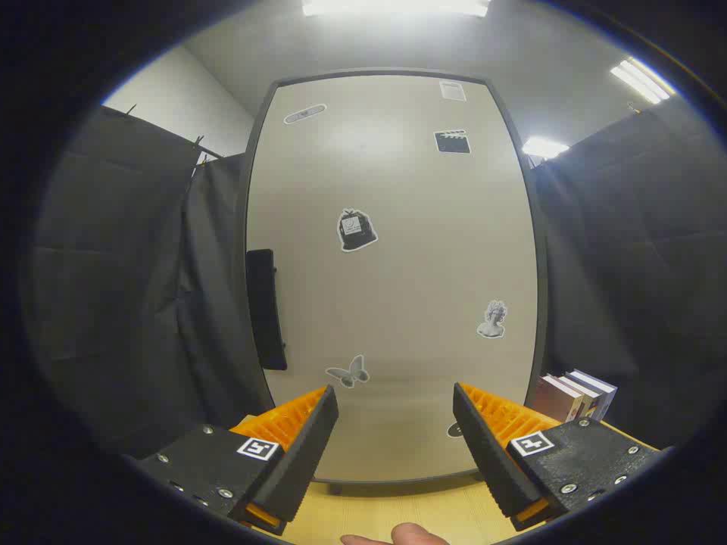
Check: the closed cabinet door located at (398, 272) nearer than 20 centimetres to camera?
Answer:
no
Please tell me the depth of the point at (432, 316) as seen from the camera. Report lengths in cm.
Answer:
Somewhere near 26.1 centimetres.
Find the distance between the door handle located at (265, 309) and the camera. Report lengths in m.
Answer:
Somewhere near 0.253 metres.
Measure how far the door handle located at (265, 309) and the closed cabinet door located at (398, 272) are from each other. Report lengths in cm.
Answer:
Straight line: 15.2 centimetres.
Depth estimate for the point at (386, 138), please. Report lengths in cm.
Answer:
Roughly 26.9 centimetres.
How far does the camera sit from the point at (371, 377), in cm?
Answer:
I'd say 26.5 centimetres.
